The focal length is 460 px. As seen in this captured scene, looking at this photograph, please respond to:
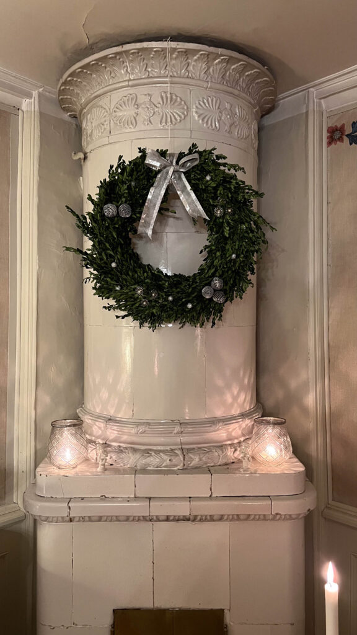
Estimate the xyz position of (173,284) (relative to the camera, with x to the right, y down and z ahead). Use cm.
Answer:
(-2, -12, 169)

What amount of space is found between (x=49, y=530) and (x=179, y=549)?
18.6 inches

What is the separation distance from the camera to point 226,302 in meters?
1.86

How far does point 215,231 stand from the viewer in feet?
5.66

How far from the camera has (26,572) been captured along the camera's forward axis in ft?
6.70

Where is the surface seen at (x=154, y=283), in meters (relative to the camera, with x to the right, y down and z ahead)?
(-0.09, -0.12, 1.67)

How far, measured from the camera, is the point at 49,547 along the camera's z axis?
1.67 m

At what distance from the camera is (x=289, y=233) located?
2160mm

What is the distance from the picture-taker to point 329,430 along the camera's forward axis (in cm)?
204

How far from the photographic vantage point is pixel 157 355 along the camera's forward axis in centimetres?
180

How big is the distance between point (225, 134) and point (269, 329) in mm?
914

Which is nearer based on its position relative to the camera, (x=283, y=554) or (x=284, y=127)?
(x=283, y=554)

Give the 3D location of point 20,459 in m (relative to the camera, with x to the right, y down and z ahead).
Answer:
(-0.70, 0.63, 2.04)

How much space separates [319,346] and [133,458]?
951 mm

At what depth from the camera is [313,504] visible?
5.57 ft

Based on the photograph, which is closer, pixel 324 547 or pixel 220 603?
pixel 220 603

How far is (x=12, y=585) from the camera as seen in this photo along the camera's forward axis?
2.01 m

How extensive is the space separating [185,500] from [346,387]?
0.86 metres

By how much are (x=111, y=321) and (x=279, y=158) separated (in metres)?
1.14

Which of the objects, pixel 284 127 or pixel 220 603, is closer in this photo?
pixel 220 603

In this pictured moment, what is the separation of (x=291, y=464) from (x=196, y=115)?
4.60 ft
